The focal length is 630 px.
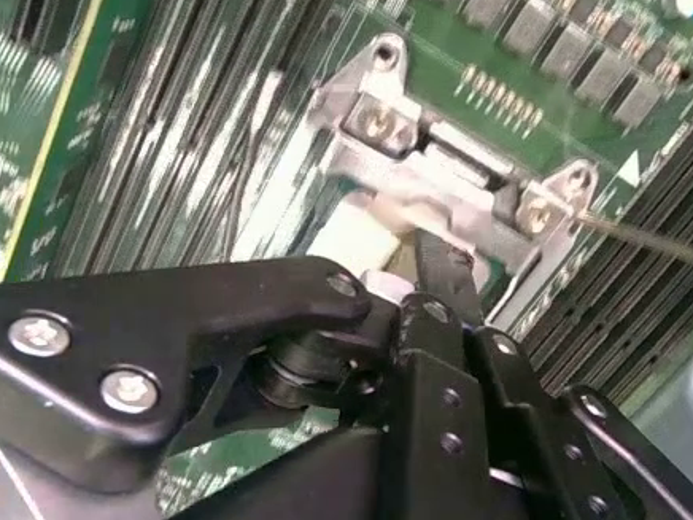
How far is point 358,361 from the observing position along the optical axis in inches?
4.38

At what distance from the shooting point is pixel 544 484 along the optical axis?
0.276 ft

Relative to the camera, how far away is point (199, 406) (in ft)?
0.313

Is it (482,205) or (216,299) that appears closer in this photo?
(216,299)

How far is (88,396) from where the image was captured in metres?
0.067

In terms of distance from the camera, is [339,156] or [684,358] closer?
[339,156]

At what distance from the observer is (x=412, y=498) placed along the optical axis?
0.068m

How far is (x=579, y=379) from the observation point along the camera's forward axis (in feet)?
0.590

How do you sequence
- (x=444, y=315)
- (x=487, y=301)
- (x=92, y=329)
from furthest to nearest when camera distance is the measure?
1. (x=487, y=301)
2. (x=444, y=315)
3. (x=92, y=329)

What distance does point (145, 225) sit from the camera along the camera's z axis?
0.165 metres

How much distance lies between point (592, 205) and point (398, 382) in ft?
0.302

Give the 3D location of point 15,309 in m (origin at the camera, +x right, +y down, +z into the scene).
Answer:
(-0.037, 0.006, 0.073)

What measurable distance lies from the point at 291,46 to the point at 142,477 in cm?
10.6

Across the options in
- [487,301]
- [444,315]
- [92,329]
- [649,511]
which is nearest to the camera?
[92,329]

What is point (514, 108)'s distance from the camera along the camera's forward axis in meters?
0.151

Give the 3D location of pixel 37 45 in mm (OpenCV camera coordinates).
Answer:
(-66, -46, 141)

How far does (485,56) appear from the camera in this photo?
5.78 inches

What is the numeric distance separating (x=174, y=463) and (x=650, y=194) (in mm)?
164

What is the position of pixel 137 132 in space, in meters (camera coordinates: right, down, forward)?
(-0.050, -0.030, 0.155)

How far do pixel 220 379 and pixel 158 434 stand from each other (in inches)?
1.12

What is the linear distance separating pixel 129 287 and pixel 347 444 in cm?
3.6

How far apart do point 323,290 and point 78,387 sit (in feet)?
0.162
